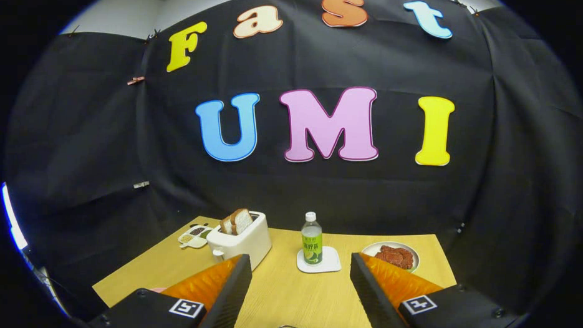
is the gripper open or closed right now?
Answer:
it's open, with a wide gap between the two fingers.
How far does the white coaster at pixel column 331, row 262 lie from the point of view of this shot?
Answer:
57.2cm
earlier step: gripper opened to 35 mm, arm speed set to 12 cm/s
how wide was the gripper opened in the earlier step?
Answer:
it was opened to 35 mm.
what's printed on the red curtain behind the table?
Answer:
the curtain is actually black, and it has colorful letters on it spelling "fast umi".
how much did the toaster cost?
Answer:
can't tell from a photo
